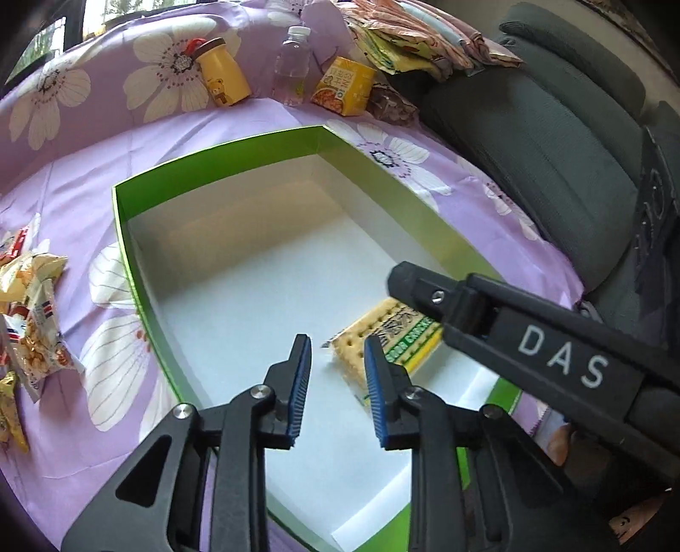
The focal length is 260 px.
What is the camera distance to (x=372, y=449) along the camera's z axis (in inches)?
5.67

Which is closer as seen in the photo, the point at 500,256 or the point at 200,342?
the point at 200,342

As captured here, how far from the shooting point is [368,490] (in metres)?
0.127

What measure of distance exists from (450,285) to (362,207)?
17.7cm

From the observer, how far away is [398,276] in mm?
115

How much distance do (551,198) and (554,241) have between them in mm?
98

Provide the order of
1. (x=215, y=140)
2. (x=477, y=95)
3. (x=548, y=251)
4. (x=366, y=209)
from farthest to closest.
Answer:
(x=477, y=95)
(x=548, y=251)
(x=215, y=140)
(x=366, y=209)

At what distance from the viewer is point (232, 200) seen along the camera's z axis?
22.4 centimetres

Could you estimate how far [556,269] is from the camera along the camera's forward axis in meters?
0.377

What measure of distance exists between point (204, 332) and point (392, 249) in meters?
0.176

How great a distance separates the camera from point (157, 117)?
30.3 cm

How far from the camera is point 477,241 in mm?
325

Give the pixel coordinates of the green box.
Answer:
(127,237)

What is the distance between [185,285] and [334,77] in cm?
44.5

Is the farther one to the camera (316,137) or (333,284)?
(316,137)

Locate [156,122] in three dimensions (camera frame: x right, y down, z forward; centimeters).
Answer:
(-30.2, -25.5, 28.9)

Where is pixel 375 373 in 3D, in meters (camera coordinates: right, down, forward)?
(0.012, 0.034, 0.087)

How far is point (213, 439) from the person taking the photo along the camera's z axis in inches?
2.43
